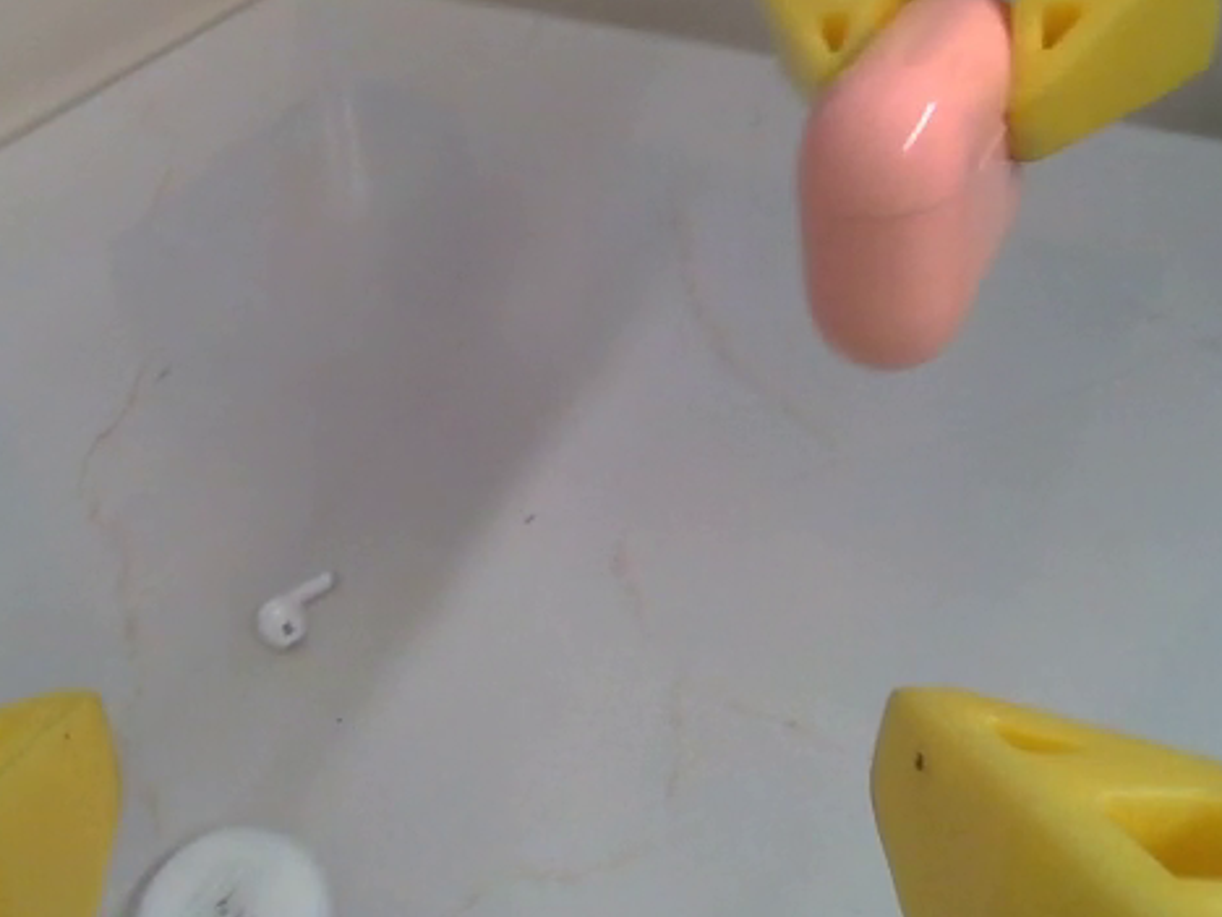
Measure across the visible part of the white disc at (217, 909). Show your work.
True size ~ 4.9 cm
Opposite edges: (134, 909), (330, 909)
Apparent size = 330 - 134 = 196 px
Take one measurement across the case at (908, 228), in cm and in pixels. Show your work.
True size ~ 5.1 cm
Opposite edges: (908, 6), (908, 367)
Apparent size = 367 - 6 = 361 px
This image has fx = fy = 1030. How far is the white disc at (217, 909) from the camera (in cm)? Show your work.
Depth = focal length * true size / apparent size = 1030 * 4.9 / 196 = 25.8 cm
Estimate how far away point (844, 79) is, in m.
0.137
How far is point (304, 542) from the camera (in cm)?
36.7
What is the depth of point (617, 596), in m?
0.344
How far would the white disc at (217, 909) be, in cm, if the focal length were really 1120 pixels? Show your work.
Depth = focal length * true size / apparent size = 1120 * 4.9 / 196 = 28.0 cm
